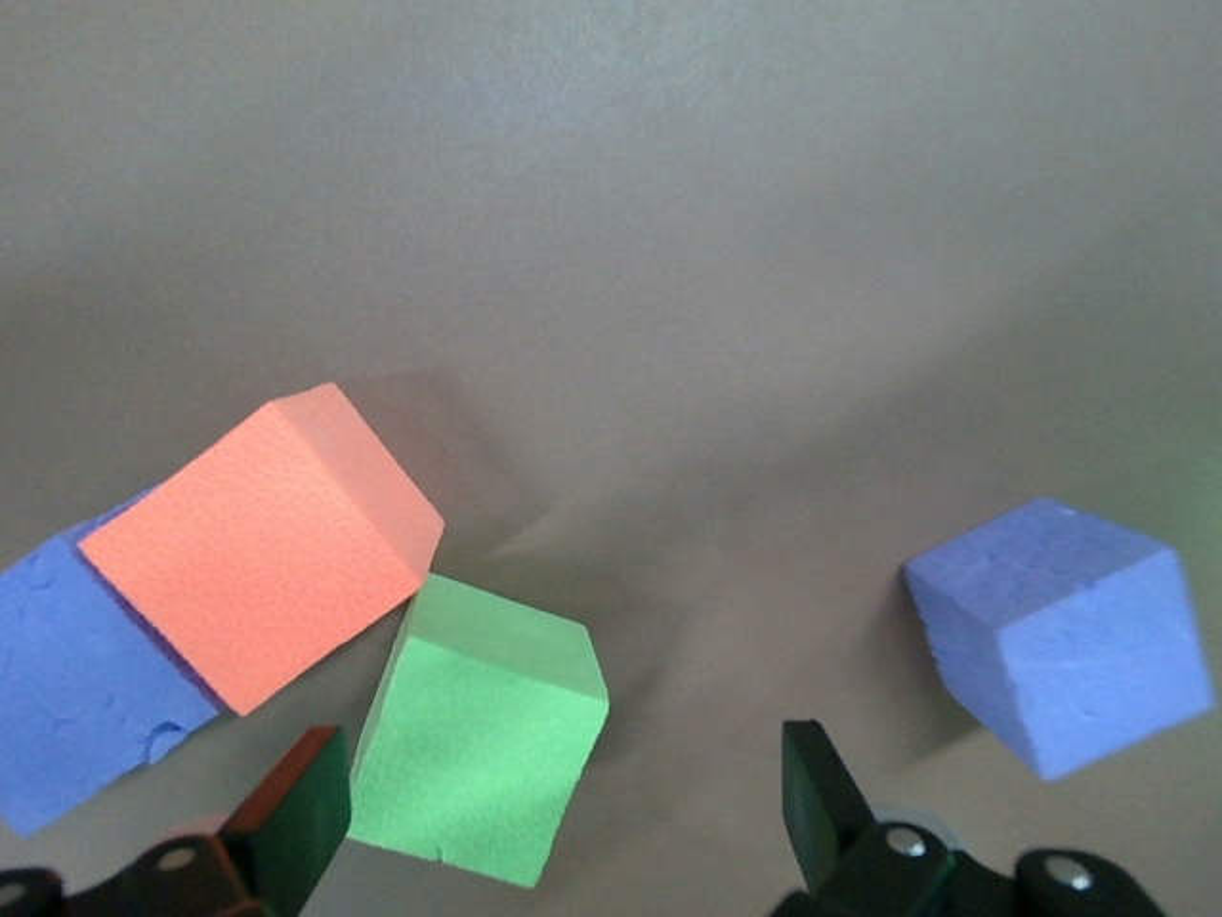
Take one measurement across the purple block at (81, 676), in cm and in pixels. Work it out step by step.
Actual size ≈ 6.4 cm
Opposite edges: (37, 549), (117, 778)
Apparent size = √((117 − 37)² + (778 − 549)²) = 243 px
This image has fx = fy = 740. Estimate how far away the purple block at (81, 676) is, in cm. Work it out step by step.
Depth = focal length × actual size ÷ apparent size = 740 × 6.4 ÷ 243 = 19.5 cm
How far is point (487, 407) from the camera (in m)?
0.244
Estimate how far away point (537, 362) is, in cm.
24.3
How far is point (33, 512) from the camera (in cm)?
23.3
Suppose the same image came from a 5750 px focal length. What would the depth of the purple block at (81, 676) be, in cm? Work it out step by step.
Depth = focal length × actual size ÷ apparent size = 5750 × 6.4 ÷ 243 = 151.4 cm
